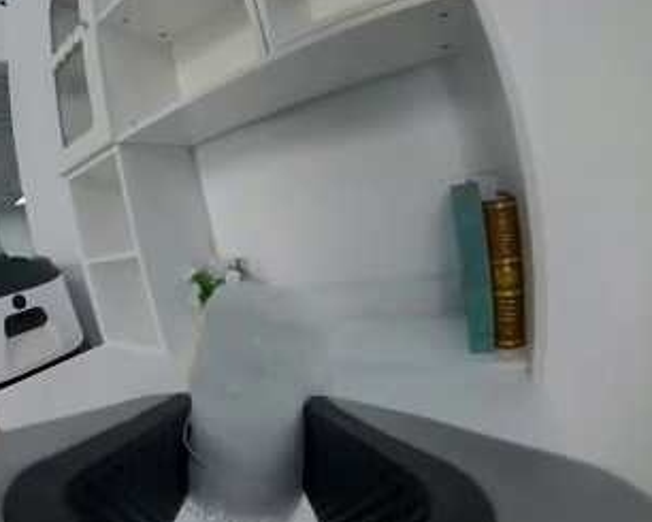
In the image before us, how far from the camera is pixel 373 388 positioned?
18.06 inches

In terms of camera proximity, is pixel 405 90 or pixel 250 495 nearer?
pixel 250 495

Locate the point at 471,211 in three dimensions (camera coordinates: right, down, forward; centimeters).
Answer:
(20.2, -6.5, 43.7)

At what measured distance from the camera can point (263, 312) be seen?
103 millimetres

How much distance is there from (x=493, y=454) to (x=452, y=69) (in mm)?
662

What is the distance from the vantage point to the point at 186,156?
0.767 m

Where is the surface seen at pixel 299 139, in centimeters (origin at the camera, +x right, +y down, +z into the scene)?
(-5.4, -27.1, 69.0)

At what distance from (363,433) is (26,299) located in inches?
50.49

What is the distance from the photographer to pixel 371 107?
2.037 ft

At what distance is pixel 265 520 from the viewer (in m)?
0.088

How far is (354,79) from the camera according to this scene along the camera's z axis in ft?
1.922

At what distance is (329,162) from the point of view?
0.682 metres

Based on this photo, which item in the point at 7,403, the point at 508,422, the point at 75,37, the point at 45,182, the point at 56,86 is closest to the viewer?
the point at 508,422

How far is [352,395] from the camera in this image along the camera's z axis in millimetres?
452

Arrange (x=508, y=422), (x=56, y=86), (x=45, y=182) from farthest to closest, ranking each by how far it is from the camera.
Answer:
1. (x=45, y=182)
2. (x=56, y=86)
3. (x=508, y=422)

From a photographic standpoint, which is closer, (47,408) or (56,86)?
(47,408)

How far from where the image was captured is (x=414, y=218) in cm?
65.0

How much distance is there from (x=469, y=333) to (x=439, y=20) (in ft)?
1.484

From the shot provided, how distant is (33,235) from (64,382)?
1.361 meters

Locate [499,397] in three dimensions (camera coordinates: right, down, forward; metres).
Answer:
(0.224, 0.171, 0.386)

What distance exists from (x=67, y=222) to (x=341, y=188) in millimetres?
1246

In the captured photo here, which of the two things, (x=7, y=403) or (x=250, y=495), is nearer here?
(x=250, y=495)

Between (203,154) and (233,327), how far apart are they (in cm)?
80.9
